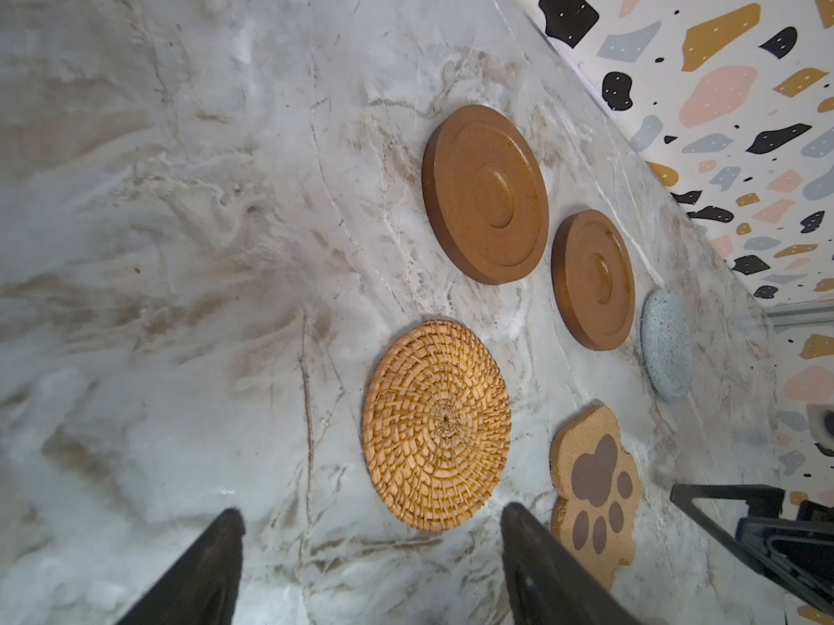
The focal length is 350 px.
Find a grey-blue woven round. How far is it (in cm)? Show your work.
Position in the image: (668, 347)
Edges: (662, 288), (670, 401)
Size in the image = √((670 − 662)² + (401 − 288)²) = 113 px
Real size ≈ 10.6 cm
Depth = focal length × real size ÷ size in the image = 350 × 10.6 ÷ 113 = 32.8 cm
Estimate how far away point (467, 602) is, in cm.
19.9
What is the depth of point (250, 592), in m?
0.142
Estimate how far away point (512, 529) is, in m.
0.086
